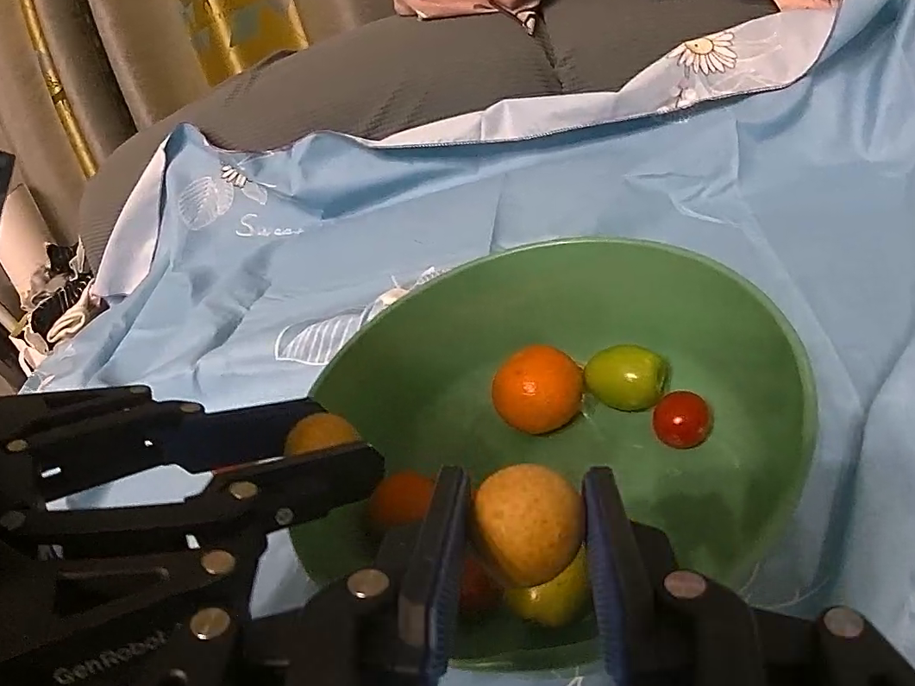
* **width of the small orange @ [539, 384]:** 4.5 cm
